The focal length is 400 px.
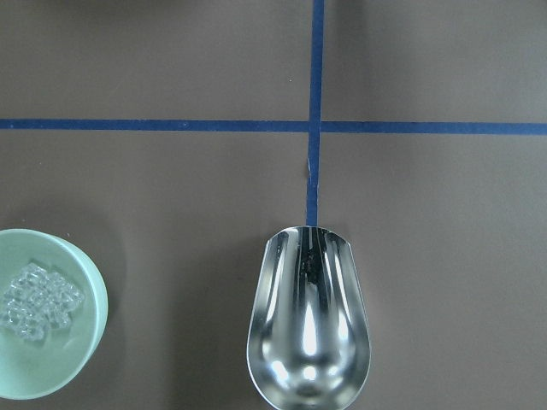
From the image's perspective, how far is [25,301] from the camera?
0.365 m

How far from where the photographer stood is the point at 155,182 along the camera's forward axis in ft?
1.201

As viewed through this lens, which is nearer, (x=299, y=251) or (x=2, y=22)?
(x=299, y=251)

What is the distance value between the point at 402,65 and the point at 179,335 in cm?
31.5

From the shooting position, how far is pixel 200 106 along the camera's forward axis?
0.364 meters

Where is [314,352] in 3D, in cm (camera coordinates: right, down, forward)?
(3.3, 12.2, 32.4)

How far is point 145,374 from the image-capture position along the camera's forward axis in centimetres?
36.3

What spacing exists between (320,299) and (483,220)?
0.513 ft

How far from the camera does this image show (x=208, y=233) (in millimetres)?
361

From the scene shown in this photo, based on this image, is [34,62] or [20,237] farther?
[34,62]

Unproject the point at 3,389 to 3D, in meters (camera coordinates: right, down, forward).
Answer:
(-0.231, 0.158, 0.335)

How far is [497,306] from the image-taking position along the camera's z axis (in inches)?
13.36

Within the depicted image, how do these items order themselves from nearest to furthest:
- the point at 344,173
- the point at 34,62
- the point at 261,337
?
the point at 261,337 < the point at 344,173 < the point at 34,62

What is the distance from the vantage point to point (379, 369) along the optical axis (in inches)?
13.81

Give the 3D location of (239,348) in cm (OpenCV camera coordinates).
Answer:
(-3.1, 13.1, 35.6)

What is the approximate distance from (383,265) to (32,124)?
1.161 ft

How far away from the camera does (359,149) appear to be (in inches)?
13.84

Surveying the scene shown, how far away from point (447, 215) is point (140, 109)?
0.963ft

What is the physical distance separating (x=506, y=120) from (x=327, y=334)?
0.240m

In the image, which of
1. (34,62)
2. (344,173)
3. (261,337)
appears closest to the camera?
(261,337)

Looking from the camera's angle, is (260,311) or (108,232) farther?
(108,232)

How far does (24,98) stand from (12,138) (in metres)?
0.040

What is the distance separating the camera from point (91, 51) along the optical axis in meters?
0.374
